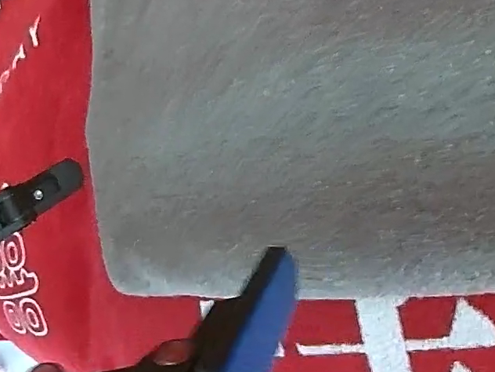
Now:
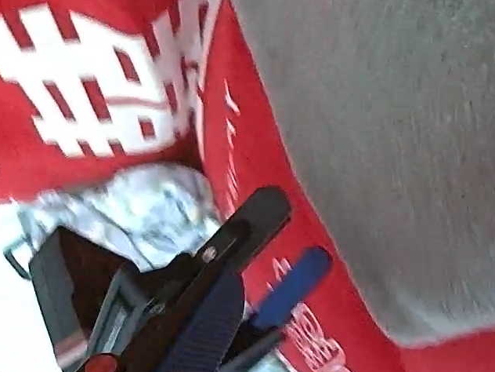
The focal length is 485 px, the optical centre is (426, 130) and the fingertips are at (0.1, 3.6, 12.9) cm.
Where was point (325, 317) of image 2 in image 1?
[31, 247]
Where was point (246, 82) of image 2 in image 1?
[57, 30]
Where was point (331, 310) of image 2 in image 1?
[40, 243]
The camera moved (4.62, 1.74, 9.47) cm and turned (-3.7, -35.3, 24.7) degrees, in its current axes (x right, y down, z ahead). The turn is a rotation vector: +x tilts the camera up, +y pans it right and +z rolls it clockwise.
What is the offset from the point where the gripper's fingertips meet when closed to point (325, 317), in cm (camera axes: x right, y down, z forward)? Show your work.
In image 1: (31, 247)
Lens distortion: too large to triangulate
Estimated depth ≈ 34.2 cm
Right of the camera ≈ -7.6 cm
Down from the camera ≈ 14.1 cm
From the fingertips = (right, down, depth) - fingertips = (-7.6, 14.1, 34.2) - (0.1, 3.6, 12.9) = (-7.7, 10.5, 21.3) cm
Would closing now pinch that exact spot? no
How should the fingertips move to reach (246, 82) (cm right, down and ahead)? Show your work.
In image 1: (57, 30)
Lens distortion: too large to triangulate
Estimated depth ≈ 34.4 cm
Right of the camera ≈ -13.5 cm
Down from the camera ≈ -3.6 cm
From the fingertips = (right, down, depth) - fingertips = (-13.5, -3.6, 34.4) - (0.1, 3.6, 12.9) = (-13.6, -7.2, 21.5) cm
Would closing now pinch that exact spot? no
